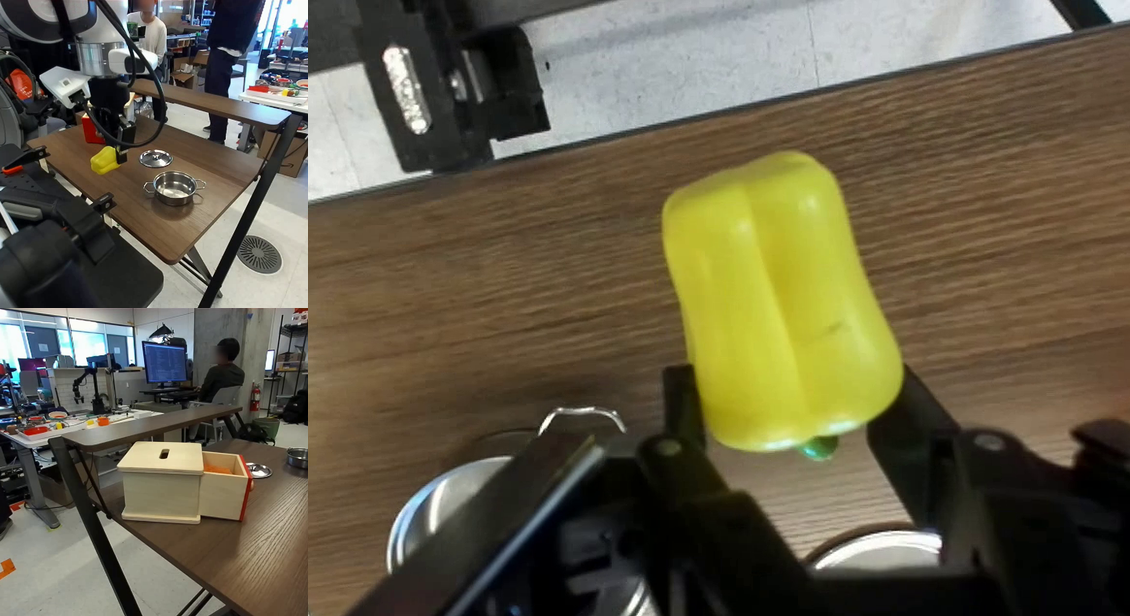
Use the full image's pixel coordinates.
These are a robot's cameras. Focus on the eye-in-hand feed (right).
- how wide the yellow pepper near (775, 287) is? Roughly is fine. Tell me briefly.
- Probably around 41 mm.
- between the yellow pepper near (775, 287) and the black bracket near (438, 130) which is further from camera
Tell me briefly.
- The black bracket lies farther out.
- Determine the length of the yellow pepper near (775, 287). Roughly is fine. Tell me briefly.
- Maybe 66 mm.
